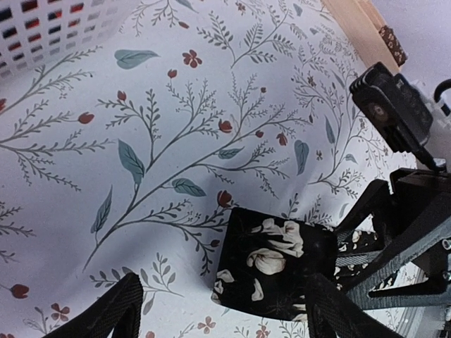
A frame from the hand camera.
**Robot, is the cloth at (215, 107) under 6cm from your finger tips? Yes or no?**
No.

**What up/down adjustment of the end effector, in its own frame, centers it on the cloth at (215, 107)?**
Up: 5.1cm.

